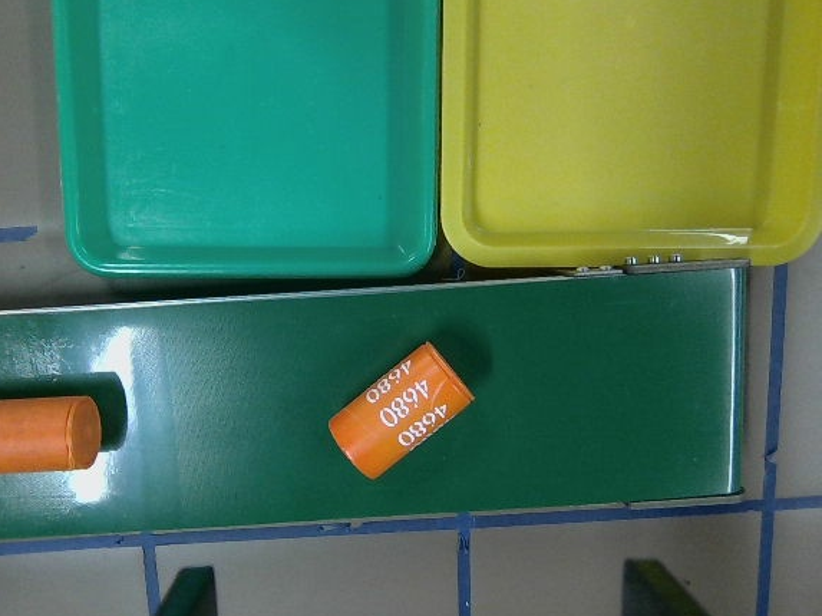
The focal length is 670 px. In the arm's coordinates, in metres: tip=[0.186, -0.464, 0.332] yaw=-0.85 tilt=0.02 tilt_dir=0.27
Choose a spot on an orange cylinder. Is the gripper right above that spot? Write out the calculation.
Orange cylinder: pixel (422, 394)
Spot straight below the gripper: (384, 395)
Error right in the image ≈ 0.023 m
Error up in the image ≈ 0.000 m
Image right, in the arm's axes = (cos(yaw), sin(yaw)) = (cos(-0.85), sin(-0.85)) = (0.660, -0.751)
Image up, in the arm's axes = (-sin(yaw), cos(yaw)) = (0.751, 0.660)
Move = error right × image right + error up × image up = 0.023 × (0.660, -0.751) + 0.000 × (0.751, 0.660) = (0.015, -0.017) m
Target = tip + move = (0.186, -0.464) + (0.015, -0.017) = (0.201, -0.481) m
Distance to move = √(0.015² + (-0.017)²) = 0.023 m
Lined up (within 0.02 m)? 0.023 ≥ 0.02, so no
